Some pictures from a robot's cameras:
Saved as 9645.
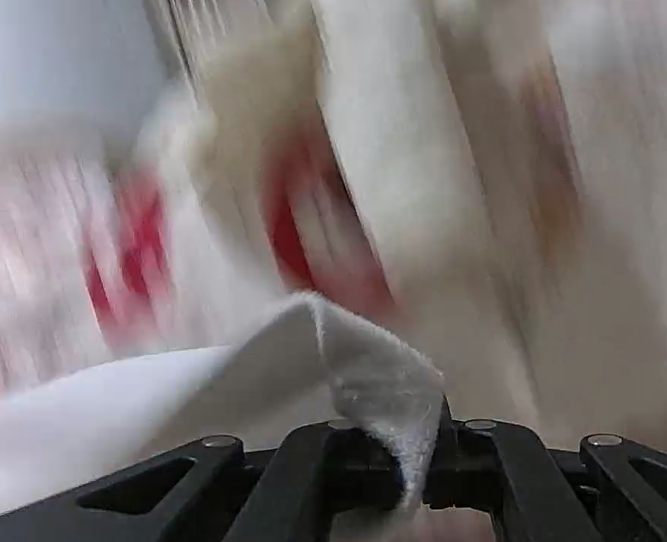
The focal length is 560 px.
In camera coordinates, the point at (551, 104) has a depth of four hundred forty-two millimetres.
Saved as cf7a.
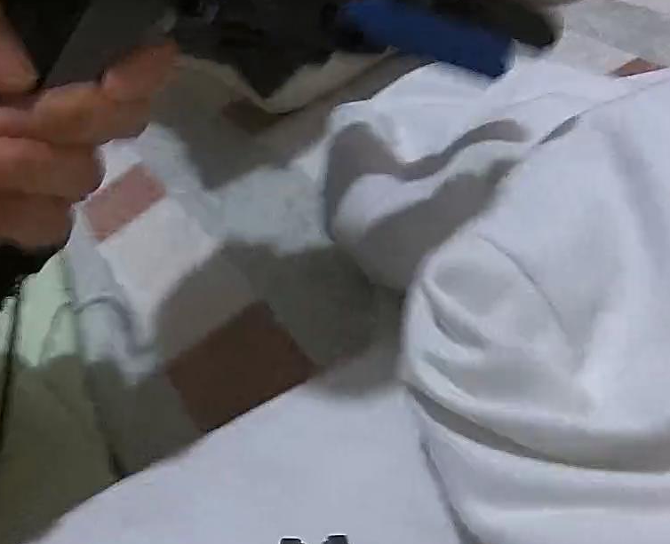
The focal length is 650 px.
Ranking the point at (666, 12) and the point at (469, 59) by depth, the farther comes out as the point at (666, 12).
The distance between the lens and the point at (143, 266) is three hundred ninety millimetres.
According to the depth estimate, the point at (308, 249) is three hundred thirty-nine millimetres from the camera.
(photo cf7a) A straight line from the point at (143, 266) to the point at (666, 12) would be three hundred eighty-three millimetres long.
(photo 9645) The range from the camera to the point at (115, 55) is two thousand two hundred thirty-eight millimetres.
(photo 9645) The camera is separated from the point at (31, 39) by one thousand eight hundred eighty-two millimetres.
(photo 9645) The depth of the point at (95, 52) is two thousand one hundred fifty-four millimetres.
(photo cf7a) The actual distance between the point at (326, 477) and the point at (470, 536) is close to sixty-three millimetres.
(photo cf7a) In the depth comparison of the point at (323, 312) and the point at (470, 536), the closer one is the point at (470, 536).
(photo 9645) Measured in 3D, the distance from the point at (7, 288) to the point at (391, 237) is seven hundred sixty-seven millimetres.
